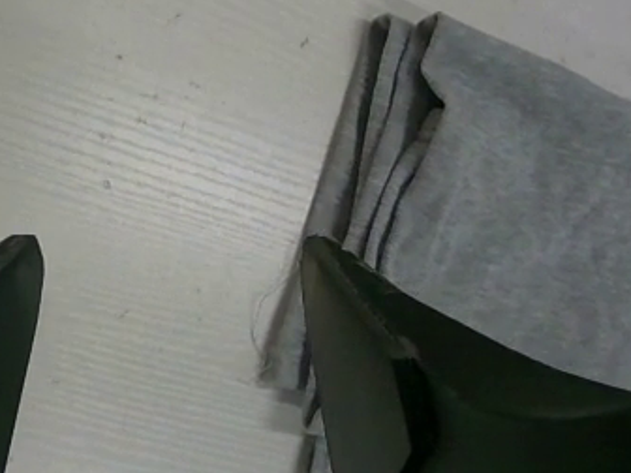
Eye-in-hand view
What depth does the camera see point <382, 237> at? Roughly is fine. 0.30 m
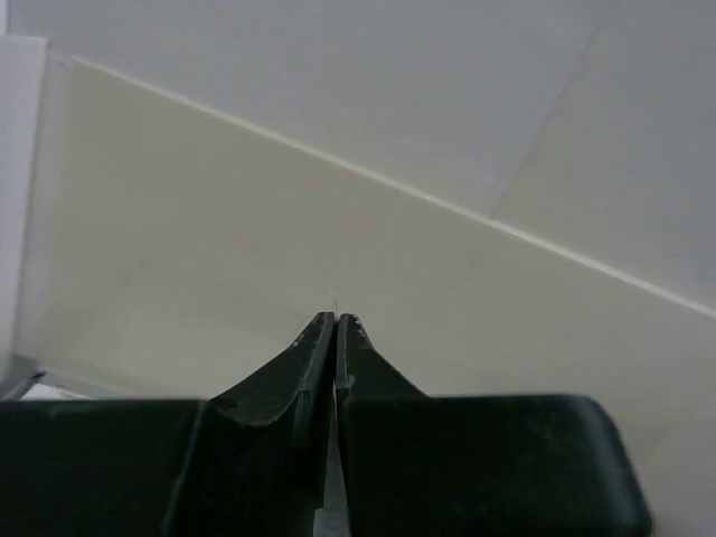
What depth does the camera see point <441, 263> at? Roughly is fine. 0.70 m
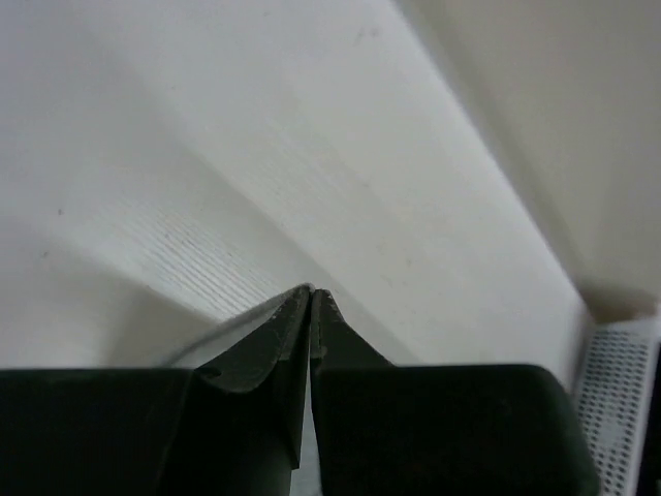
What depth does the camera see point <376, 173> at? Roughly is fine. 0.39 m
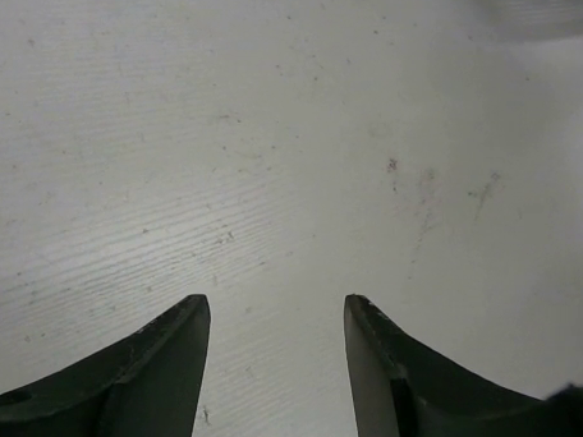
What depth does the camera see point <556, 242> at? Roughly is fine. 0.39 m
